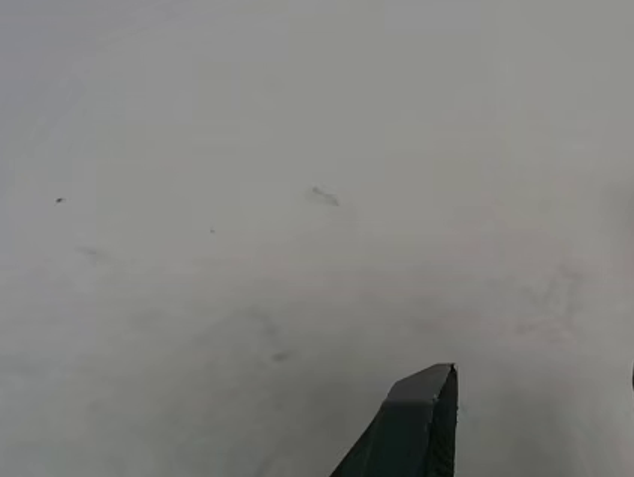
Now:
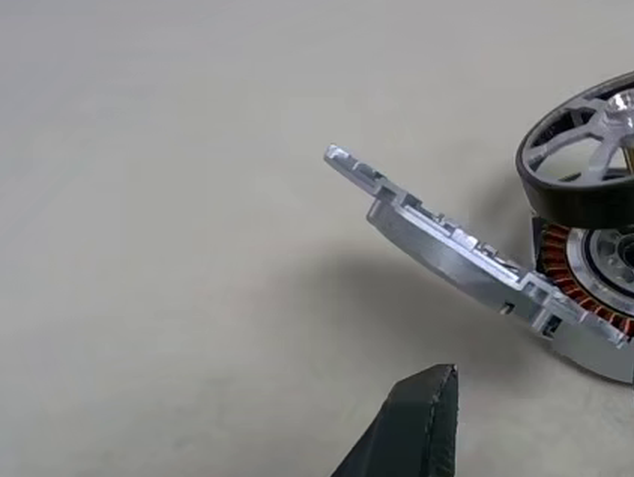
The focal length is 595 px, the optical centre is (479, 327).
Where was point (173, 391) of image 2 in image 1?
[521, 272]
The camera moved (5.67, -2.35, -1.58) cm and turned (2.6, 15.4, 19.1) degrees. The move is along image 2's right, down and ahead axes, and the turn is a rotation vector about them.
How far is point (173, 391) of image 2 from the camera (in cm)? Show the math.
Same point in image 1: (521, 272)
Lens distortion: small
With the camera's turn undone = (521, 272) rotated by (-2.6, -15.4, -19.1) degrees = (346, 314)
Disparity in x = 346 − 173 = 173 px
Pixels from centre = 346 − 479 = -133 px
Depth = (focal length × move right − pixels from centre × move ahead) / disparity = (595 × 5.67 − (-133) × (-1.58)) / 173 = (3373.65 − 210.14) / 173 = 3163.51 / 173 = 18.3 cm
